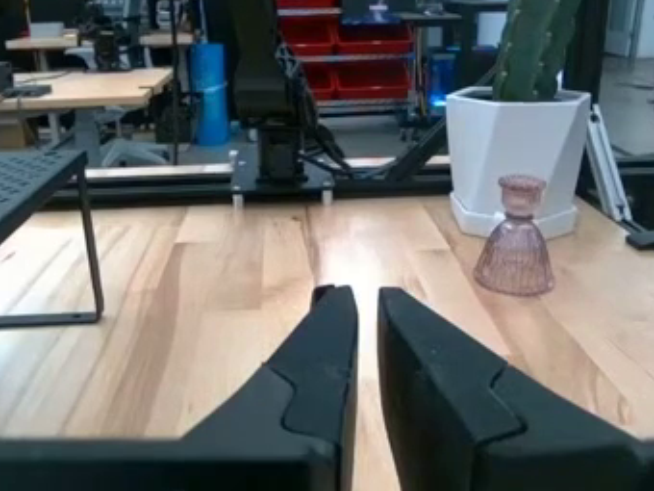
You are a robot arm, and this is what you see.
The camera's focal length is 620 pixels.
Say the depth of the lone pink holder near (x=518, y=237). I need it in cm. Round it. About 53 centimeters.
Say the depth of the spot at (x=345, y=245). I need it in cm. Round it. About 64 centimeters.
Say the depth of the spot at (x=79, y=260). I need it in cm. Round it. About 61 centimeters.
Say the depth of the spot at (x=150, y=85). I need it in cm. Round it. About 219 centimeters.
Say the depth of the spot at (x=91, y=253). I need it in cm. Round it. About 48 centimeters.
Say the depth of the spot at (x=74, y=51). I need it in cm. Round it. About 268 centimeters.
